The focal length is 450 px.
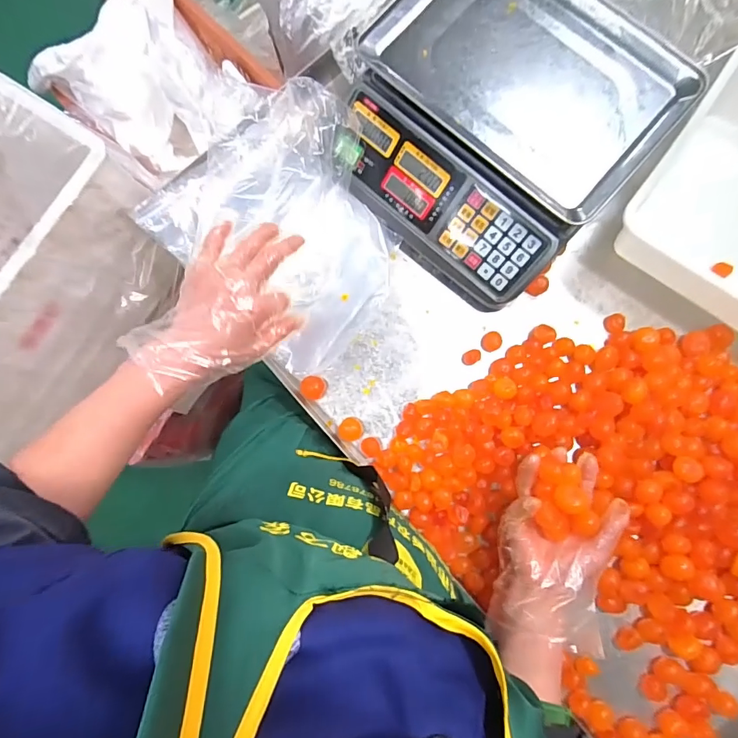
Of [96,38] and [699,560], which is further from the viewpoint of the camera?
[96,38]

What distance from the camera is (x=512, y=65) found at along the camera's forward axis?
1.720 ft

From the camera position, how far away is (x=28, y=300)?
53.6 cm

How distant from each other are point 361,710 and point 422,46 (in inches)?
24.66

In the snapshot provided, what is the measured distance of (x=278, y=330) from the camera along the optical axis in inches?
17.52

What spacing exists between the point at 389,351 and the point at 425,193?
20.7 centimetres

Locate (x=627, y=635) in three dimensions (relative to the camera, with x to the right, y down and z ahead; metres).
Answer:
(0.316, 0.325, 0.532)

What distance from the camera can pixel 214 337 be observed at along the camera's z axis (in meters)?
0.394

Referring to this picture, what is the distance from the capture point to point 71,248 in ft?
1.796

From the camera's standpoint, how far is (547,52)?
520 mm

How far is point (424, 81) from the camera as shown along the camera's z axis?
52.2 centimetres

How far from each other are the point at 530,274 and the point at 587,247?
0.424ft

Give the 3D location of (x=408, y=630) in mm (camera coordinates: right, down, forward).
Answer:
(23, 148, 247)

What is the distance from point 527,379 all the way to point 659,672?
1.268 feet

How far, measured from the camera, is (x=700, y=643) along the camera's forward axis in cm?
52.1

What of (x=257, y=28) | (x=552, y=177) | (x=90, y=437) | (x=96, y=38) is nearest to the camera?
(x=90, y=437)

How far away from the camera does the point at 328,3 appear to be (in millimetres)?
771

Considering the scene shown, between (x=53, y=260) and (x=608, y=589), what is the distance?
78.6cm

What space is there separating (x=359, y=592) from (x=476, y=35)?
0.600 meters

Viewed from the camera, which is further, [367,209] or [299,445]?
[367,209]

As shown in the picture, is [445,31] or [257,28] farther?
[257,28]

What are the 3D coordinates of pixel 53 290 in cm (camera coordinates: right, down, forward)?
(-39.2, -9.7, 55.9)

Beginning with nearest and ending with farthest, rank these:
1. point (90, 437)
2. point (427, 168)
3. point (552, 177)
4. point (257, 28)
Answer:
point (90, 437), point (552, 177), point (427, 168), point (257, 28)
